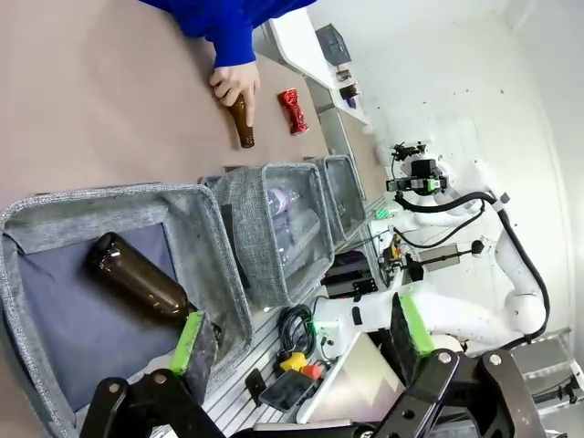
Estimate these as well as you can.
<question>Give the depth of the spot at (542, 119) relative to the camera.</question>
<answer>It's roughly 2.6 meters from the lens.</answer>
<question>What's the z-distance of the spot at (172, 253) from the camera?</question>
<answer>Depth: 0.4 meters.</answer>
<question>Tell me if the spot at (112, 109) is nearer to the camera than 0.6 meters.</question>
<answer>Yes.</answer>
